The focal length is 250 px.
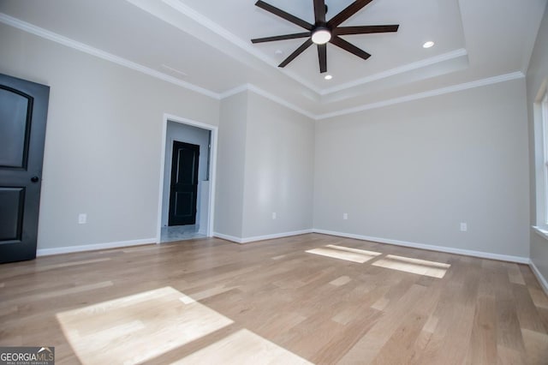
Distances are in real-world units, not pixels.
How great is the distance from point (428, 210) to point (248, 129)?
10.1 ft

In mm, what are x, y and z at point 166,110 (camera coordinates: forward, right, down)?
(3719, -1625, -1081)

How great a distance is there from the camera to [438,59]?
10.9 feet

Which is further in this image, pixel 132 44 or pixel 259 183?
pixel 259 183

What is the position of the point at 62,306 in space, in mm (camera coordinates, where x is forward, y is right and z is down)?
(1601, -1380, 805)

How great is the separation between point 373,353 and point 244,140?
3.28 metres

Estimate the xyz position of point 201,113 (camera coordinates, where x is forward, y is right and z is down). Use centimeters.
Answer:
(415, -122, -116)

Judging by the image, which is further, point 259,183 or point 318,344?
point 259,183

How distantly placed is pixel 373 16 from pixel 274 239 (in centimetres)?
338

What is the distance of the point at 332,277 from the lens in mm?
2389

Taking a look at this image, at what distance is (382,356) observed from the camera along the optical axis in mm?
1203

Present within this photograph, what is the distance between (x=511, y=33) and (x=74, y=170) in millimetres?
4950

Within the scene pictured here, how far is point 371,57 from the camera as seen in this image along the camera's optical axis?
3377mm

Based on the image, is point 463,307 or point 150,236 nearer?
point 463,307

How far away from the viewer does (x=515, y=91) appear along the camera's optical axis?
3.22 metres

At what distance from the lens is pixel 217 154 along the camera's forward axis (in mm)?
4332

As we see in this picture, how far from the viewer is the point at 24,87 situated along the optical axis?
8.25 feet

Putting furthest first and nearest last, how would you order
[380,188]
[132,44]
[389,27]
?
[380,188], [132,44], [389,27]

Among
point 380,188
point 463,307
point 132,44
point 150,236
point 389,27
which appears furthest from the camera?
point 380,188

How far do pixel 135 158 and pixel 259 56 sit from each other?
2222 millimetres

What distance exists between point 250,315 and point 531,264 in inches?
134

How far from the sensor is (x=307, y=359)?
1.17m

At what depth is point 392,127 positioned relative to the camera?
13.9 feet
